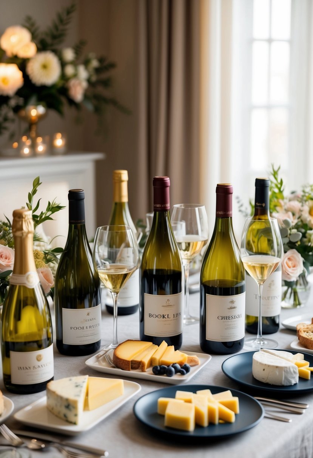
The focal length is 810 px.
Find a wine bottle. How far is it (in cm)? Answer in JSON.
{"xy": [223, 284], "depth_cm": 147.5}
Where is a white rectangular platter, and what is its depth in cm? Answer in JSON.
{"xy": [88, 417], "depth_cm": 123.2}
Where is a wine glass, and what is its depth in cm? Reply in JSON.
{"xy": [261, 264], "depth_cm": 148.9}
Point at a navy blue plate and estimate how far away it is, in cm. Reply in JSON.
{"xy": [211, 430], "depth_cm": 118.9}
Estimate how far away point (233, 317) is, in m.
1.459
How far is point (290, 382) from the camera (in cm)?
132.4
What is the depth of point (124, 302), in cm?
174.6
